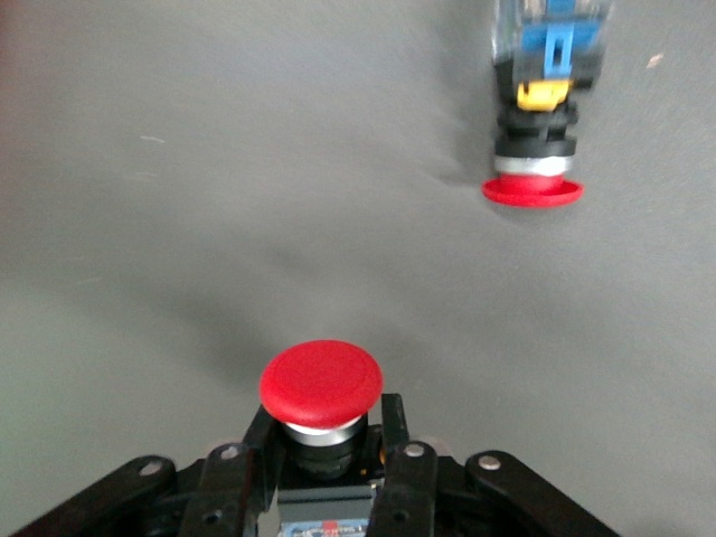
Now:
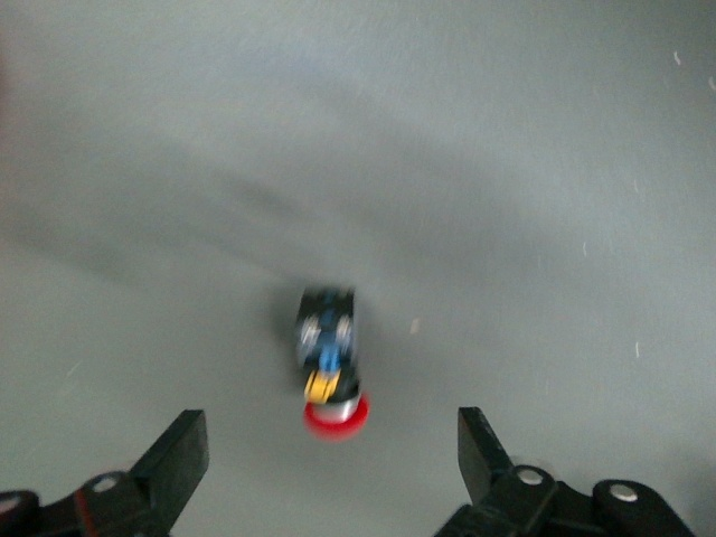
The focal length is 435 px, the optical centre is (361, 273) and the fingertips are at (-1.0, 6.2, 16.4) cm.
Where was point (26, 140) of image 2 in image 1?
out of view
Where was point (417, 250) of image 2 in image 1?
out of view
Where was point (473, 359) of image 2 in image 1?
out of view
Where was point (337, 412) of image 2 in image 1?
[542, 172]
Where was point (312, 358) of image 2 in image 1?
[528, 53]
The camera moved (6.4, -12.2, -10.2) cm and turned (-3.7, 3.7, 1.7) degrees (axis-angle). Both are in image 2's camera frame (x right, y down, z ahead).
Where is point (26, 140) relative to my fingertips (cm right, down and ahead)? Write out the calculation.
Same point in image 1: out of view, so can't triangulate
Estimated depth ≈ 20.7 cm
Right of the camera ≈ -16.1 cm
Down from the camera ≈ -6.4 cm
Offset = (right, down, depth) - fingertips = (-16.1, -6.4, 20.7) - (-1.0, 6.2, 16.4) = (-15.1, -12.6, 4.3) cm
Would closing now pinch that exact spot? no
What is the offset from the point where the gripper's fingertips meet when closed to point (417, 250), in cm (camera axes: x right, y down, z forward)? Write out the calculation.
Same point in image 1: out of view, so can't triangulate
Estimated depth ≈ 23.4 cm
Right of the camera = (x - centre x) × depth / focal length = (417 - 361) × 23.4 / 435 = 3.0 cm
Down from the camera = (y - centre y) × depth / focal length = (250 - 273) × 23.4 / 435 = -1.2 cm
Offset = (right, down, depth) - fingertips = (3.0, -1.2, 23.4) - (-1.0, 6.2, 16.4) = (4.0, -7.4, 7.0) cm
Would closing now pinch that exact spot? no
